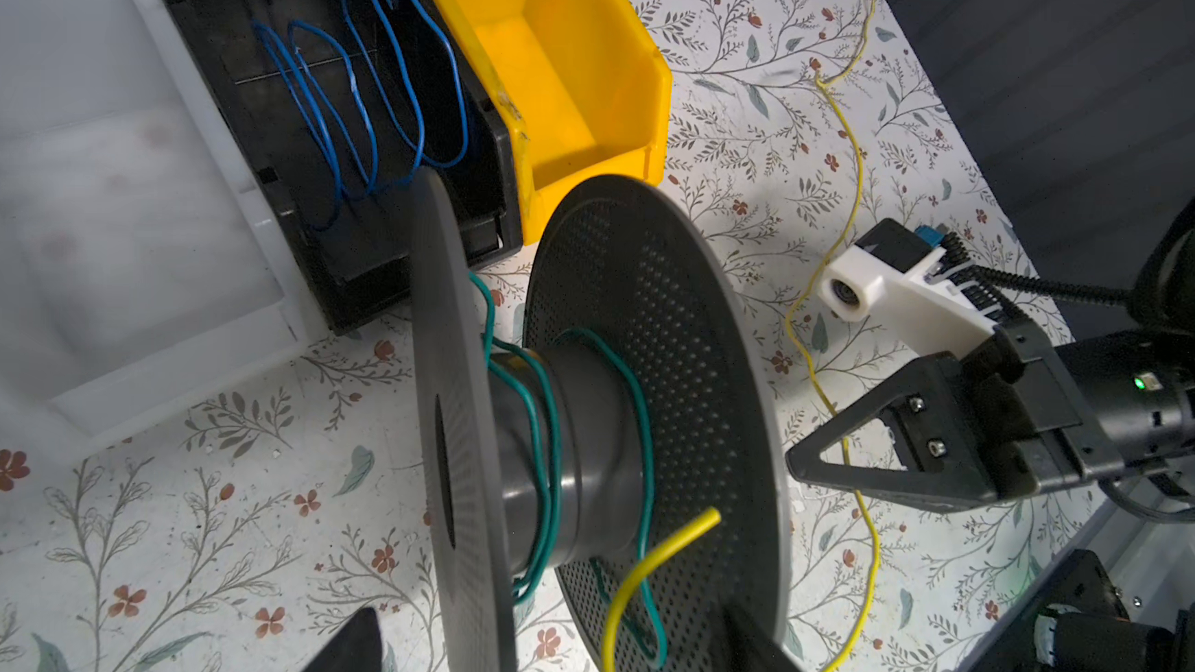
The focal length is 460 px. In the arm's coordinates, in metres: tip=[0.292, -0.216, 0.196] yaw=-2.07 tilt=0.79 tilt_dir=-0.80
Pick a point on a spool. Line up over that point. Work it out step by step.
Spool: pixel (658, 396)
Spot straight below the gripper: (450, 558)
Gap right in the picture ≈ 0.046 m
Gap up in the picture ≈ 0.055 m
Picture right, in the arm's axes = (cos(yaw), sin(yaw)) = (cos(-2.07), sin(-2.07)) = (-0.479, -0.878)
Picture up, in the arm's axes = (-sin(yaw), cos(yaw)) = (0.878, -0.479)
Move = gap right * picture right + gap up * picture up = 0.046 * (-0.479, -0.878) + 0.055 * (0.878, -0.479) = (0.026, -0.067) m
Target = tip + move = (0.292, -0.216) + (0.026, -0.067) = (0.318, -0.283) m
Length of the move = sqrt(0.026^2 + (-0.067)^2) = 0.072 m
Lined up already (within 0.02 m)? 0.072 >= 0.02, so no
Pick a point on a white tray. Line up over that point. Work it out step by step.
White tray: pixel (66, 169)
Spot straight below the gripper: (450, 558)
Gap right in the picture ≈ -0.211 m
Gap up in the picture ≈ 0.189 m
Picture right, in the arm's axes = (cos(yaw), sin(yaw)) = (cos(-2.07), sin(-2.07)) = (-0.479, -0.878)
Picture up, in the arm's axes = (-sin(yaw), cos(yaw)) = (0.878, -0.479)
Move = gap right * picture right + gap up * picture up = -0.211 * (-0.479, -0.878) + 0.189 * (0.878, -0.479) = (0.267, 0.095) m
Target = tip + move = (0.292, -0.216) + (0.267, 0.095) = (0.559, -0.121) m
Length of the move = sqrt(0.267^2 + 0.095^2) = 0.283 m
Lined up already (within 0.02 m)? 0.283 >= 0.02, so no
